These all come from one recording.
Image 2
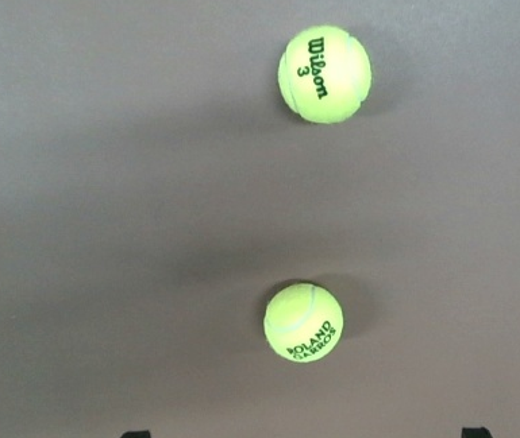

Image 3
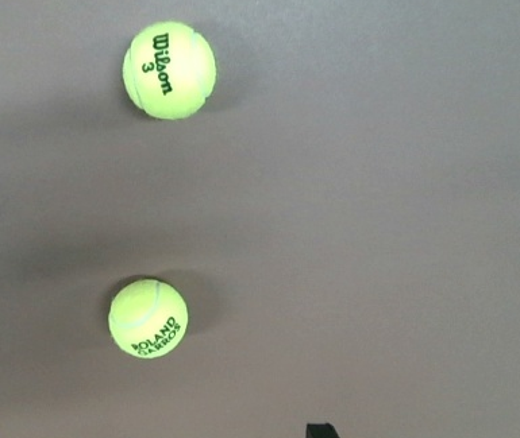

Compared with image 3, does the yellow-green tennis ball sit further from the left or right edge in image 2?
left
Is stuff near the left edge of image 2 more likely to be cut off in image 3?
yes
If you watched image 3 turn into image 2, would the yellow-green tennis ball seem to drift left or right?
right
